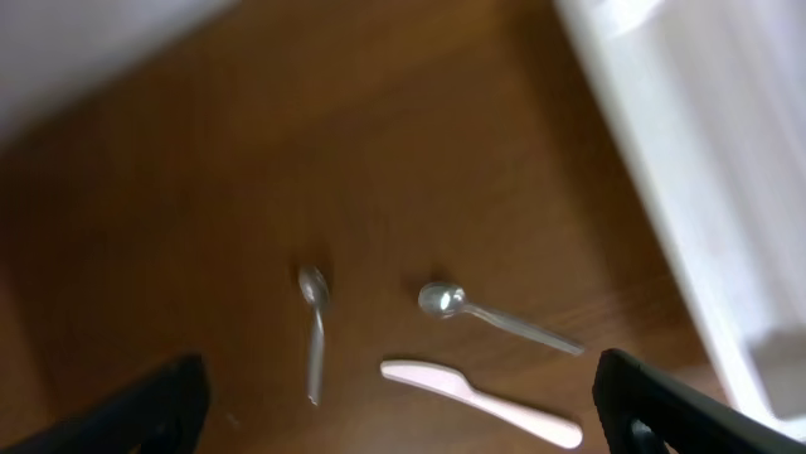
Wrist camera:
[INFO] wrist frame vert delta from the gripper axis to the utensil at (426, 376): 8.1 in down
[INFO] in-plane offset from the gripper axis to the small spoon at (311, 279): 3.4 in to the left, 5.4 in down
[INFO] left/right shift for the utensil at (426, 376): 0.7 in to the right
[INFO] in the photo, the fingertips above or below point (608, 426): above
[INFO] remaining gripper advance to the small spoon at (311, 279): 9.8 in
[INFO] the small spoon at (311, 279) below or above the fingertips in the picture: above
